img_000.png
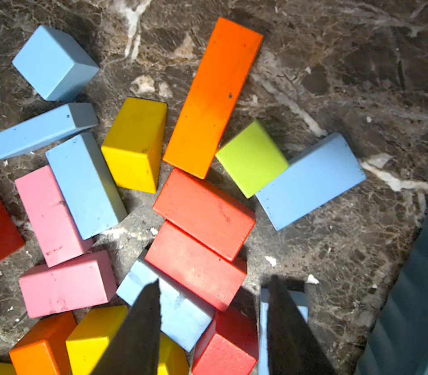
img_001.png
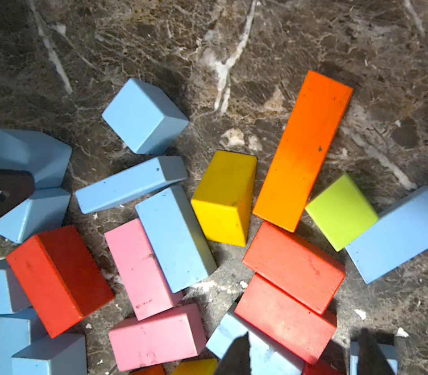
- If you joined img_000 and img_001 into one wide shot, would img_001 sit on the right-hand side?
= no
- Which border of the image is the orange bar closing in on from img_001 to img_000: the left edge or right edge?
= left edge
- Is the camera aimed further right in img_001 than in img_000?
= no
